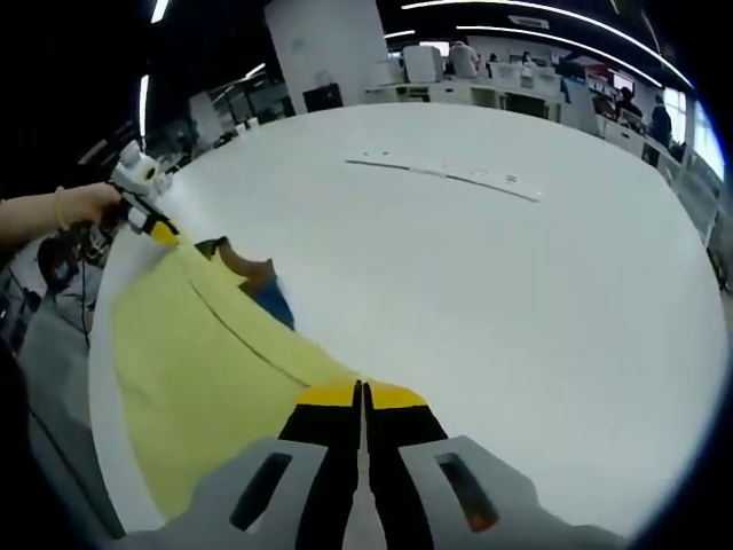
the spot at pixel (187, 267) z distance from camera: 25 cm.
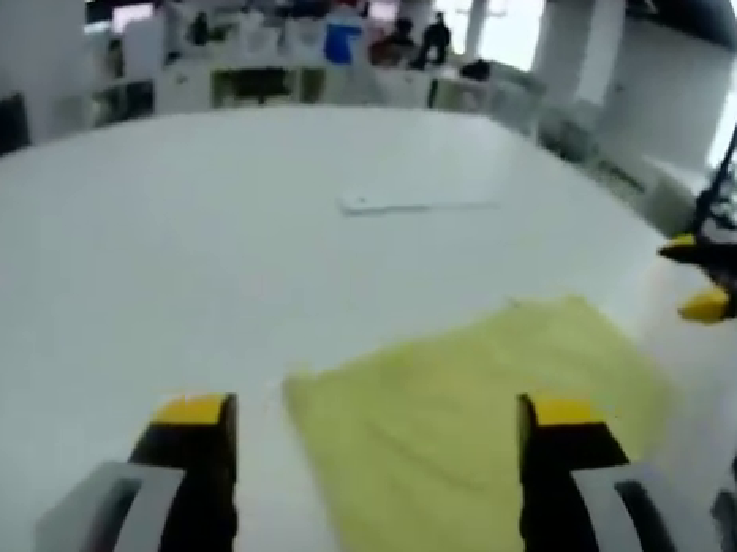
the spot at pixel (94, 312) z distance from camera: 26 cm.
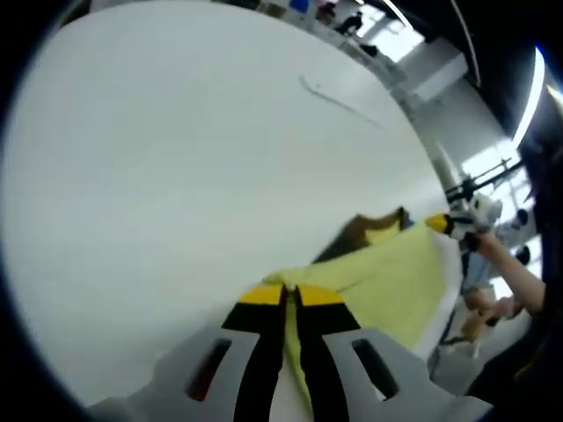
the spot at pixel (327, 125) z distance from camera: 26 cm.
